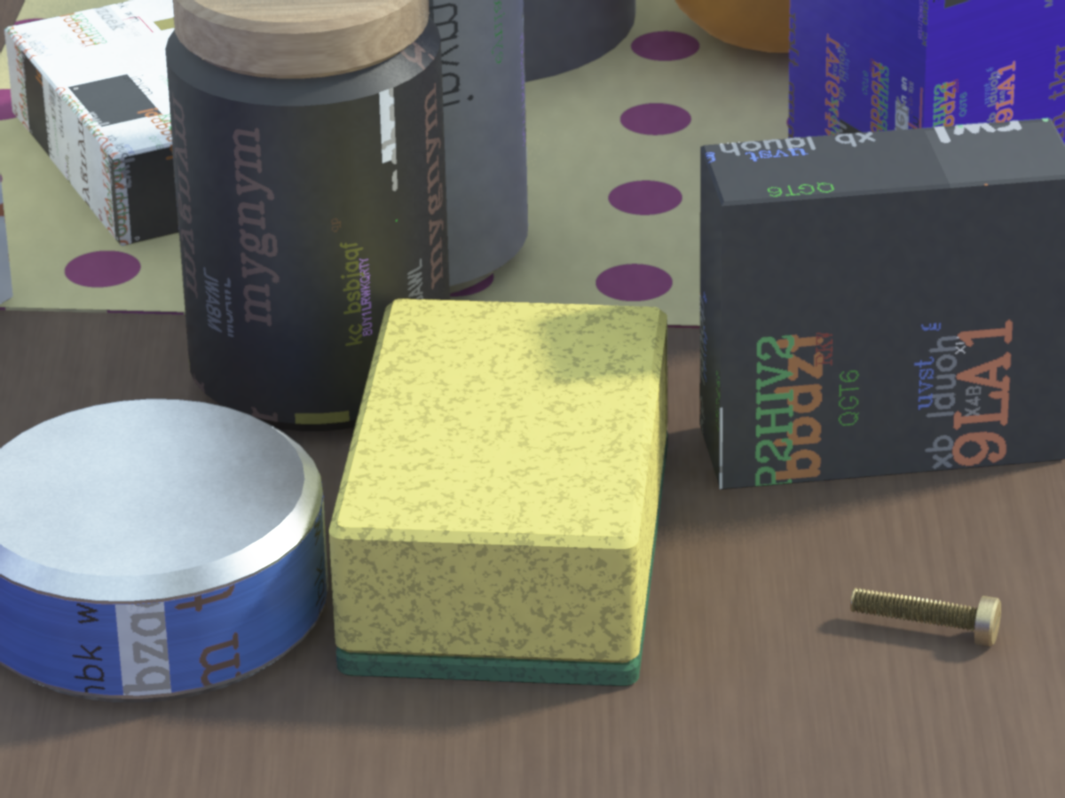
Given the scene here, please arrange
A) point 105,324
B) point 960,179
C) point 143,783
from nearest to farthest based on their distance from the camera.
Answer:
point 143,783, point 960,179, point 105,324

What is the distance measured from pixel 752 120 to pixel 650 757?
0.312 metres

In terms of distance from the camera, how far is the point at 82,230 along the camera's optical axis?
1085 mm

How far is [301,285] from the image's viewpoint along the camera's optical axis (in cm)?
96.1

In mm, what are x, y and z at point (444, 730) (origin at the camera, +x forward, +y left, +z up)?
(880, 20, -75)

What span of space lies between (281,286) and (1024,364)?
184 millimetres

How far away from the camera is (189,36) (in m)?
0.944

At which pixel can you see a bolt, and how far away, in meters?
[934,612], 0.904 meters

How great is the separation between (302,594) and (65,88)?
251mm

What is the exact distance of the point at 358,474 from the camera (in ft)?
2.945

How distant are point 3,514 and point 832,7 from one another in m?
0.272

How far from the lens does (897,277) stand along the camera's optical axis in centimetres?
93.8

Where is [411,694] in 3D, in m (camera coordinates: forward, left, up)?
(0.892, 0.028, -0.068)

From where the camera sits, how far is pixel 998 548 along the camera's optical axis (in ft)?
3.082

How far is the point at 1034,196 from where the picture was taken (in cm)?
93.2

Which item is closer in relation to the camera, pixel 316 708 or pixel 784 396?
pixel 316 708

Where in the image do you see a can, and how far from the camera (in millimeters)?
(156, 550), 882 millimeters

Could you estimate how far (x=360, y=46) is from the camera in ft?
3.067

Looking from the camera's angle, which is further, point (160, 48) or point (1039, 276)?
point (160, 48)
